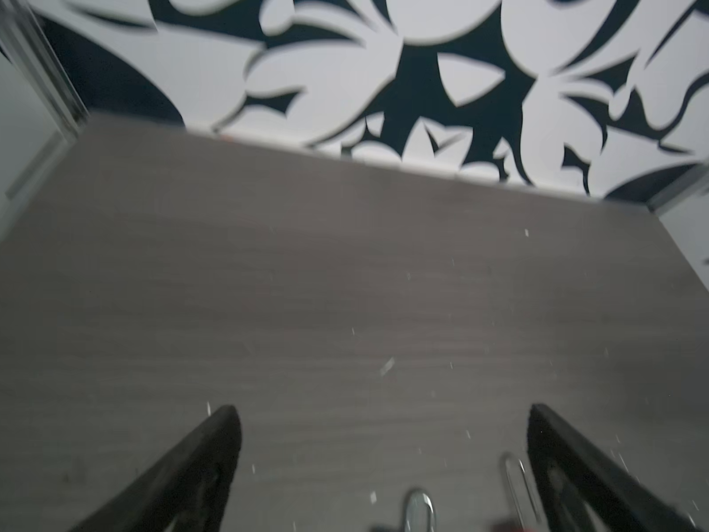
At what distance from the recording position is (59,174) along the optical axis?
16.52 inches

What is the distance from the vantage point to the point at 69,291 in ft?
1.146

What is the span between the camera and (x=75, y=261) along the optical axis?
366mm

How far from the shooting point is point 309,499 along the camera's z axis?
0.288m

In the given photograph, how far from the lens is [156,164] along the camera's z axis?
45.5cm

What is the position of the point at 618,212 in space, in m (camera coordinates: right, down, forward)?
(0.589, -0.111, 0.607)

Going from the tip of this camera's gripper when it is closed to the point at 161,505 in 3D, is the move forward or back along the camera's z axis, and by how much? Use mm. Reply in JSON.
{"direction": "back", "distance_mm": 26}

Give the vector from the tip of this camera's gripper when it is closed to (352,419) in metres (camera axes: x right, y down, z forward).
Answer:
(-0.007, 0.106, 0.230)

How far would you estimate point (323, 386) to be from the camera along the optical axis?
1.111 feet

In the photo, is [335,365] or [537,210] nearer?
[335,365]

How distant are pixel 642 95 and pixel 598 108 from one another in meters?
0.070

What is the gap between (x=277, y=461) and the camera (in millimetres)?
299

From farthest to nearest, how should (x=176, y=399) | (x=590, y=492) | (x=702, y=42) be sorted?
(x=702, y=42)
(x=176, y=399)
(x=590, y=492)

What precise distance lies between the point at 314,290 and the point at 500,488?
0.965ft

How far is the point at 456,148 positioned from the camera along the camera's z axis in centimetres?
56.0

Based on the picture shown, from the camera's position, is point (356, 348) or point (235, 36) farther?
point (235, 36)

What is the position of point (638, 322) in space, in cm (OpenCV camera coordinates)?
(47.3, 8.8, 45.7)

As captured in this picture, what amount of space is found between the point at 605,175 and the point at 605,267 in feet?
0.774

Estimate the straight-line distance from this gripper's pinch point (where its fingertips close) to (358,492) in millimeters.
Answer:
255

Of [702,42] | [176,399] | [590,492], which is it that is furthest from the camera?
[702,42]

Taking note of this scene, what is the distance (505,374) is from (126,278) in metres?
0.474

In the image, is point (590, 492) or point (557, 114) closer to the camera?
point (590, 492)

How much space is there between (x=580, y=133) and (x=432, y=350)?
50.6cm

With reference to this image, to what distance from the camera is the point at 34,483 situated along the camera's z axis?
272 mm

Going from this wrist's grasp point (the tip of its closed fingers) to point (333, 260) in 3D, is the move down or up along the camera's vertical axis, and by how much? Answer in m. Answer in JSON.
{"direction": "up", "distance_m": 0.056}

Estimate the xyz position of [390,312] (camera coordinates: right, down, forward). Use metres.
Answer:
(0.050, 0.057, 0.396)

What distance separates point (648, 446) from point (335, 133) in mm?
630
